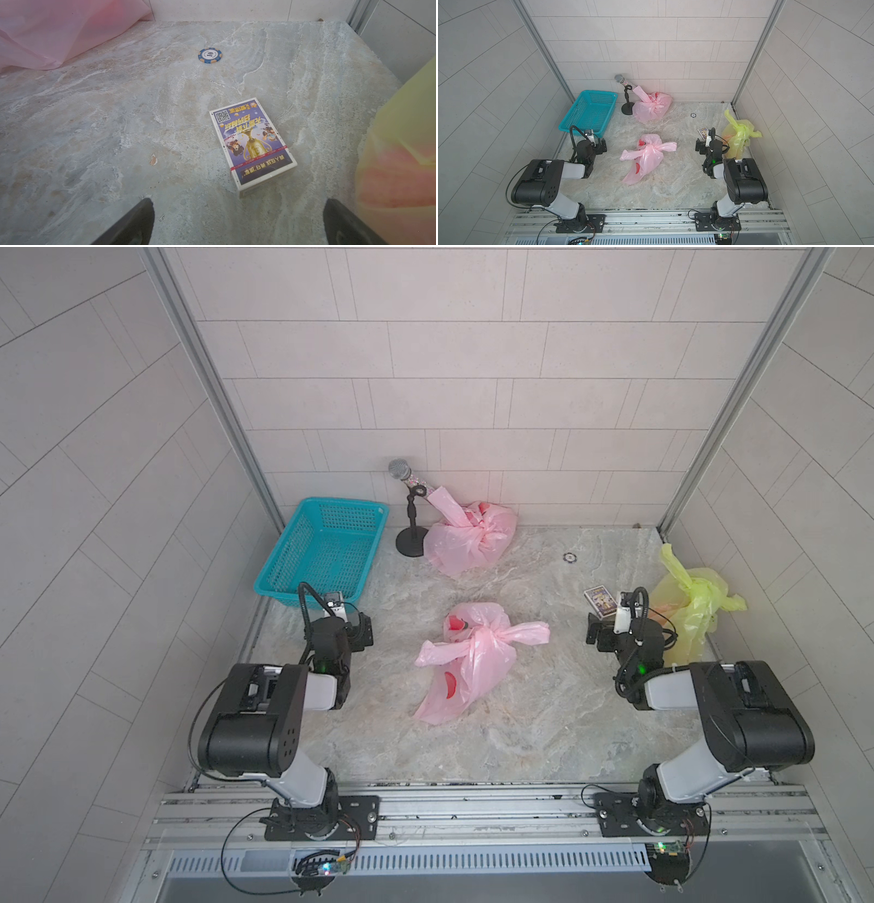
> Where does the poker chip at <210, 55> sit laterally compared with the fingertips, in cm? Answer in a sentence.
The horizontal offset in the image from the tool tip to the poker chip at <210, 55> is 5.2cm to the left.
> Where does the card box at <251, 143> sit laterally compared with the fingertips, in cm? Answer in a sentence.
The horizontal offset in the image from the tool tip to the card box at <251, 143> is 1.2cm to the right.
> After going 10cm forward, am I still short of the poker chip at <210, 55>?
yes
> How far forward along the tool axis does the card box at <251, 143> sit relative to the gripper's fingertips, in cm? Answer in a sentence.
In the gripper's forward direction, the gap from the tips to the card box at <251, 143> measures 7.8cm.
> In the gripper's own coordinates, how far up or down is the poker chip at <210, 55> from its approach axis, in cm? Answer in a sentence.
The end-effector-frame vertical offset from the gripper line to the poker chip at <210, 55> comes out to 2.5cm up.
